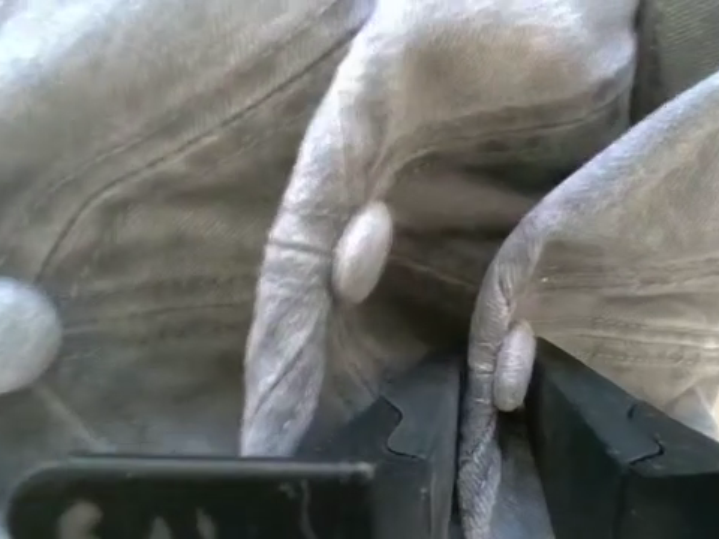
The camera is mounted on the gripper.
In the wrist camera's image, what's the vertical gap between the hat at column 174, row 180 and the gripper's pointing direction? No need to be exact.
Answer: Up by 4 centimetres.
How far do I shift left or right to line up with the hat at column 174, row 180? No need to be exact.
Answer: Left by 5 centimetres.
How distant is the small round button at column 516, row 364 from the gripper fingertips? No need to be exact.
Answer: Roughly 2 centimetres.
